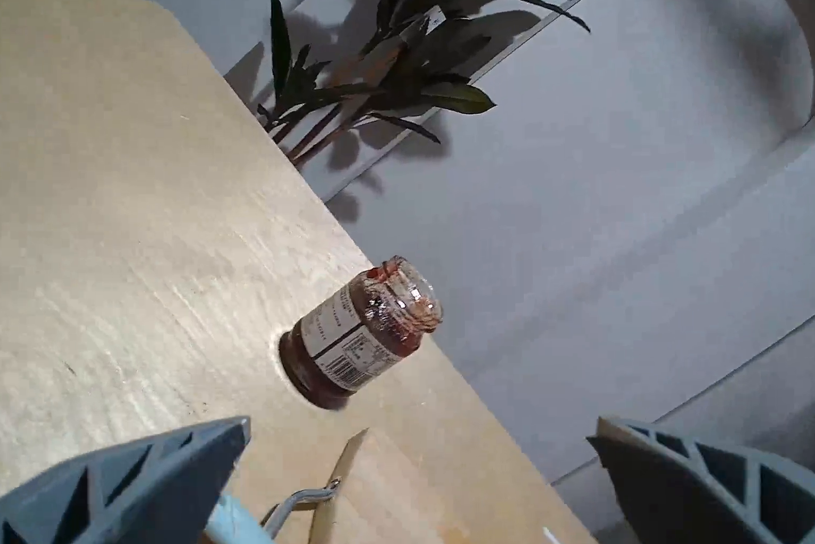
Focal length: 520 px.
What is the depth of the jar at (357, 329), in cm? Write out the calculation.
True span ≈ 5.4 cm
Endpoints: (331, 295), (387, 368)
Apparent span = sqrt((387 - 331)^2 + (368 - 295)^2) = 92 px
Depth = focal length * true span / apparent span = 520 * 5.4 / 92 = 30.5 cm
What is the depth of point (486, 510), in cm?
41.9
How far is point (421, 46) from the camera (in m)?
1.40
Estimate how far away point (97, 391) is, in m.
0.19
